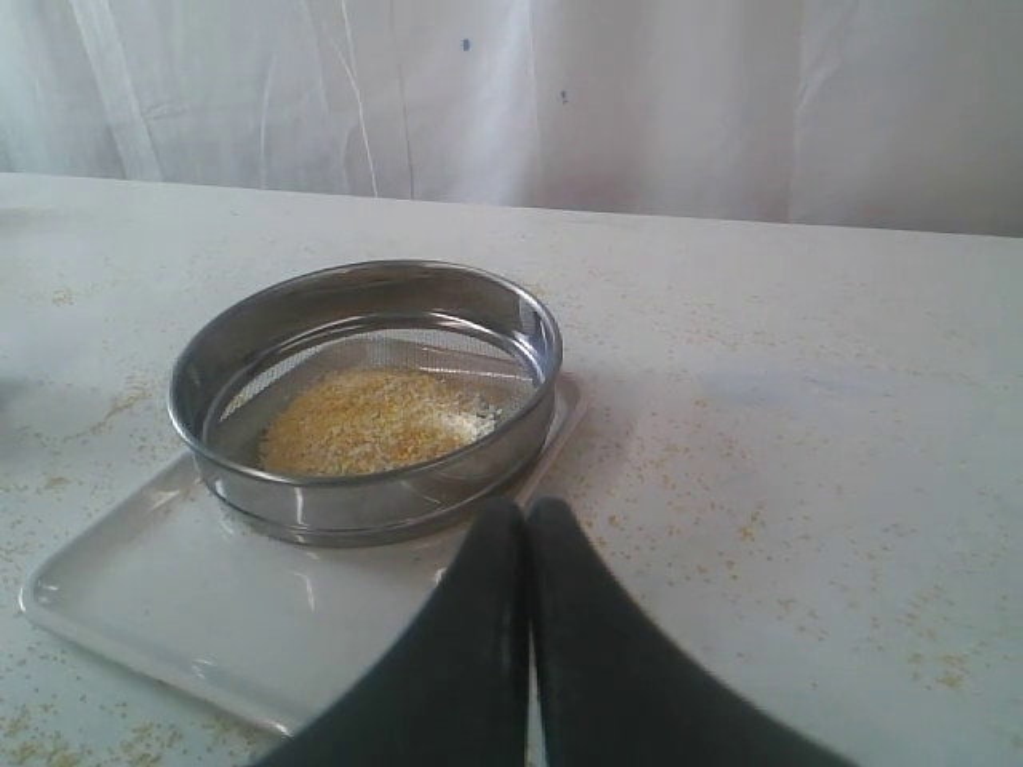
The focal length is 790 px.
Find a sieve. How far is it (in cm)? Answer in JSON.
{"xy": [456, 323], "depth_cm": 50.8}
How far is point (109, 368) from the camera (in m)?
0.534
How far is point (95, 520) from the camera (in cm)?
39.8
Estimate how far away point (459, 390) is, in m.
0.474
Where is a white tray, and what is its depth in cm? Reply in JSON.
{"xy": [264, 627], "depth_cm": 33.6}
